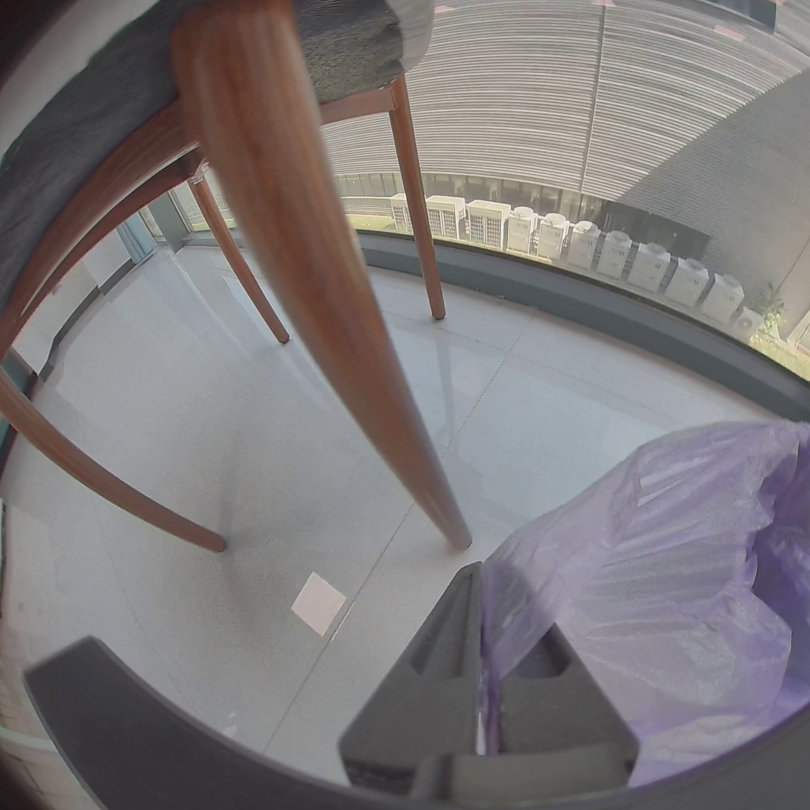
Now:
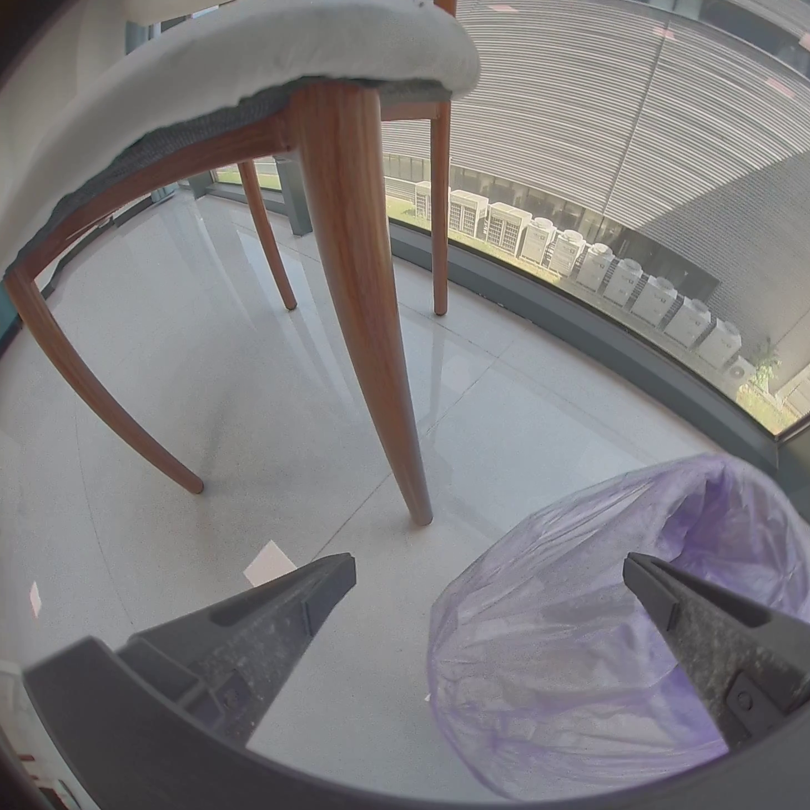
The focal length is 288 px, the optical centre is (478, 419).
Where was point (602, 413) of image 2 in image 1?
[629, 390]
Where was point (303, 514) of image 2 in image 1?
[334, 555]
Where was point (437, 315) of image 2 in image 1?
[436, 319]
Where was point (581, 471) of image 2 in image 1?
[620, 456]
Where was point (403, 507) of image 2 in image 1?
[439, 530]
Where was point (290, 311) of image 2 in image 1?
[284, 344]
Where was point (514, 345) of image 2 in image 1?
[522, 336]
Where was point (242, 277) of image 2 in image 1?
[232, 321]
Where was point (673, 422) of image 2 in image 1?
[702, 386]
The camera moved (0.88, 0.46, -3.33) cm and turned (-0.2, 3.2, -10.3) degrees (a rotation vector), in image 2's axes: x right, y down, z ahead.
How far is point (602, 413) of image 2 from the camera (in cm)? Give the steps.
Same point in image 1: (629, 390)
Lens distortion: too large to triangulate
Estimated depth ≈ 50.4 cm
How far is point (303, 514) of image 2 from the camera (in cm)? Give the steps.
Same point in image 1: (334, 555)
Lens distortion: too large to triangulate
Estimated depth ≈ 34.6 cm
